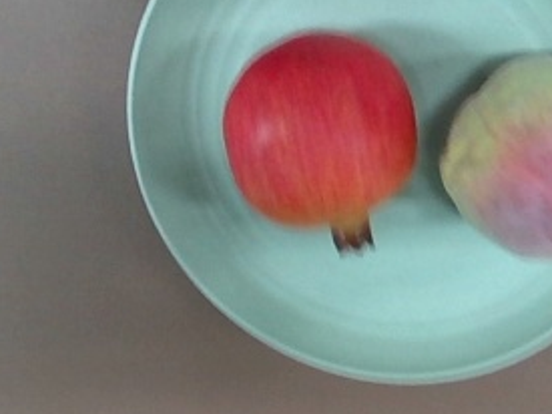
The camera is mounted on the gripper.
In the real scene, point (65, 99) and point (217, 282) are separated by 11.5 centimeters, point to point.
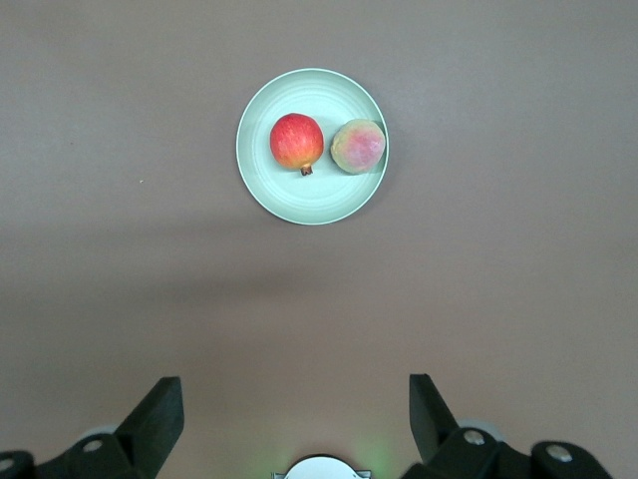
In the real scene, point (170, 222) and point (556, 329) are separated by 66.6 centimeters, point to point.
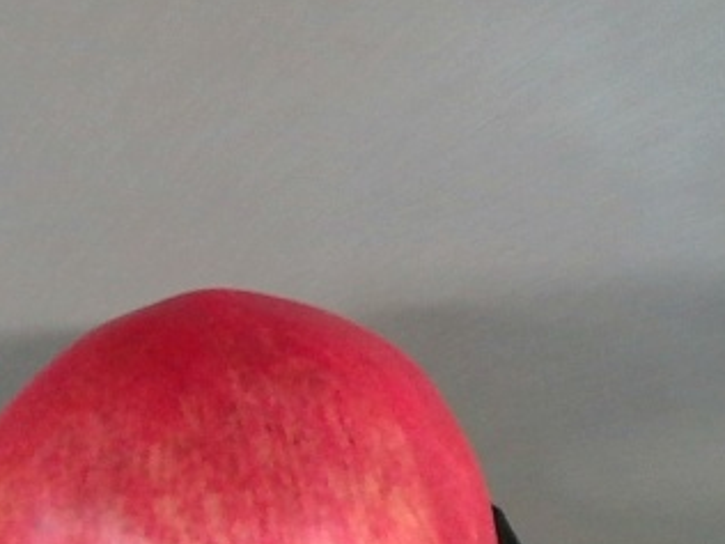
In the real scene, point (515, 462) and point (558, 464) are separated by 1.0 centimeters, point to point.
